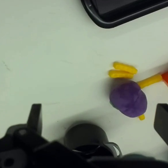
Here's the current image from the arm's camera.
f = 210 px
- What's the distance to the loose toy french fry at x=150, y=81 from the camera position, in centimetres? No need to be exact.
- I'd estimate 47 centimetres.
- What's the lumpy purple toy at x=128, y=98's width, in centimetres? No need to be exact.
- Just about 6 centimetres.
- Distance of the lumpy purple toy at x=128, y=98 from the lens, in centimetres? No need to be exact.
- Somewhere near 43 centimetres.
